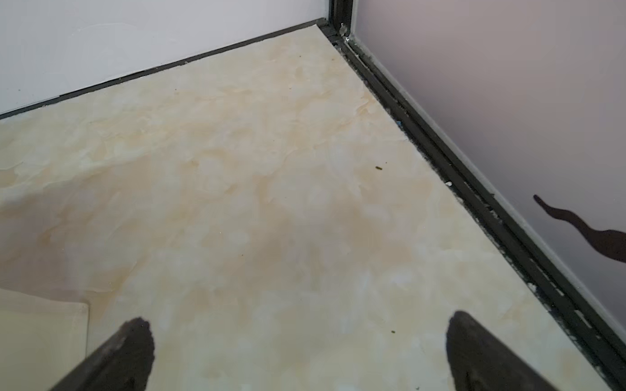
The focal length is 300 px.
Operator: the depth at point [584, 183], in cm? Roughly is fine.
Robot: about 26 centimeters
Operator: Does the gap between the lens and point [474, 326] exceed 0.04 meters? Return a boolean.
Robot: true
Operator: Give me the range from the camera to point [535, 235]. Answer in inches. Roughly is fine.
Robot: about 13 inches
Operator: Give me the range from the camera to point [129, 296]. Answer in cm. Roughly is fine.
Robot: about 27 centimeters
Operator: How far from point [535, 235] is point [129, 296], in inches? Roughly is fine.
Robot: about 15 inches
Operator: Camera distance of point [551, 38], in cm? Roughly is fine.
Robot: about 24 centimeters
